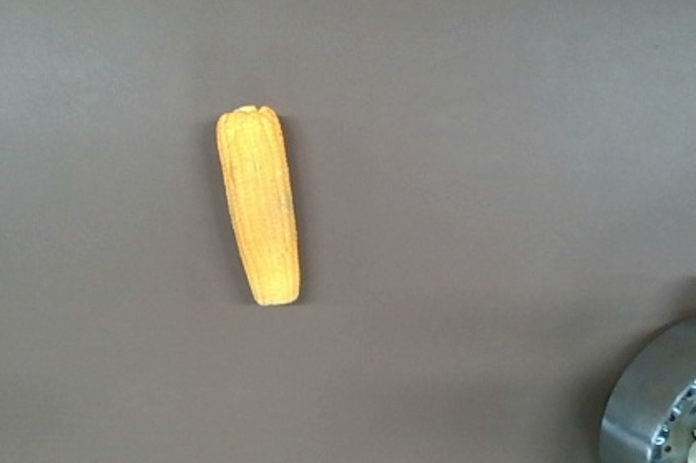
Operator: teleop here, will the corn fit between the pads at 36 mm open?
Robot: no
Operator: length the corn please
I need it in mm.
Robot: 153
